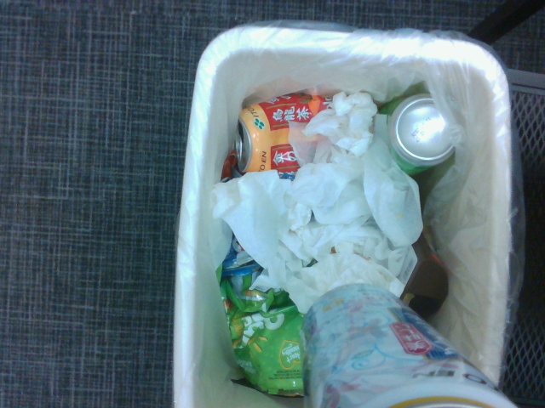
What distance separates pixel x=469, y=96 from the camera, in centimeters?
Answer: 38.4
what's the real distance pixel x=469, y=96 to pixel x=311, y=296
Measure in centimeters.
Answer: 20.4
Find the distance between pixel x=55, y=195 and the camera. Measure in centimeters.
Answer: 53.4
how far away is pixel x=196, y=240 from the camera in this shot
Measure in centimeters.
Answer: 36.4
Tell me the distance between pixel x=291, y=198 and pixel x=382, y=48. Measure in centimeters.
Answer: 14.4
